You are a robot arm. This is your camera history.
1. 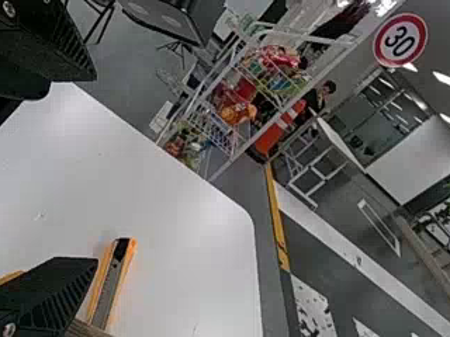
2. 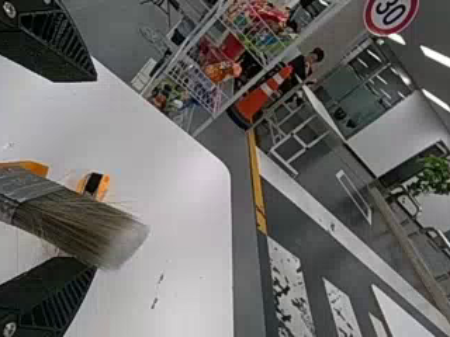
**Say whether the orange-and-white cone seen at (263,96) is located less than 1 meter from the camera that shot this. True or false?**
False

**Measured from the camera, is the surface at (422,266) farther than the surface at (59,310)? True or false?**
True

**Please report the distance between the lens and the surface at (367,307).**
~2.90 meters

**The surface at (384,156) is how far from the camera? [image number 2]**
~6.58 meters

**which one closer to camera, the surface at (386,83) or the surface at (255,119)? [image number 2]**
The surface at (255,119)

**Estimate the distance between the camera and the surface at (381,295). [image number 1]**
~3.20 meters

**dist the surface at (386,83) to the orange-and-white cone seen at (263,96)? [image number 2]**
~4.02 meters

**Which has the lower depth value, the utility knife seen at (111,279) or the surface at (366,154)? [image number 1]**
The utility knife seen at (111,279)

